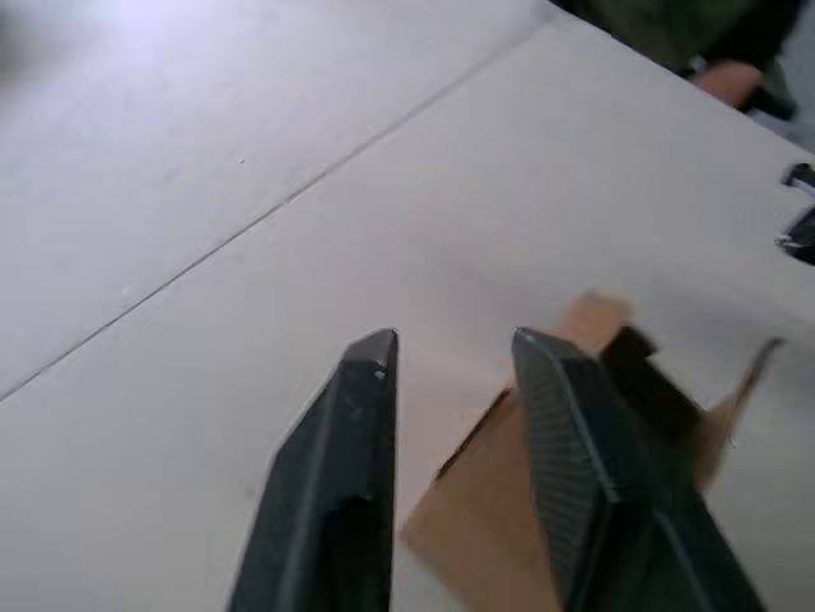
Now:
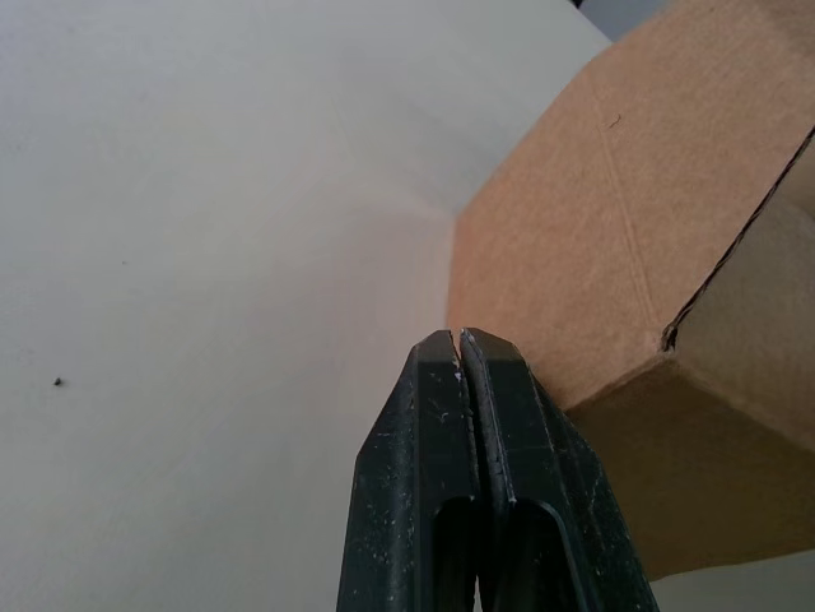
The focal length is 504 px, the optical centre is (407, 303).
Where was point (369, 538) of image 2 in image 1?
on the gripper
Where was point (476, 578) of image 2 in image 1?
on the gripper
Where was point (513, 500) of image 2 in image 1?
on the gripper
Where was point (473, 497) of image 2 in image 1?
on the gripper
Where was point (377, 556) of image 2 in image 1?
on the gripper
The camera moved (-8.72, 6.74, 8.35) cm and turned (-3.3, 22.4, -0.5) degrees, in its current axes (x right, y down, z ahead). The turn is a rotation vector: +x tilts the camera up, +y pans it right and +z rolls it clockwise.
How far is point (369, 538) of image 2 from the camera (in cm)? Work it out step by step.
Same point in image 1: it moves with the camera, so can't triangulate
Estimated depth ≈ 5.7 cm
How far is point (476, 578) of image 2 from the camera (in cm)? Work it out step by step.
Same point in image 1: it moves with the camera, so can't triangulate
Estimated depth ≈ 6.4 cm
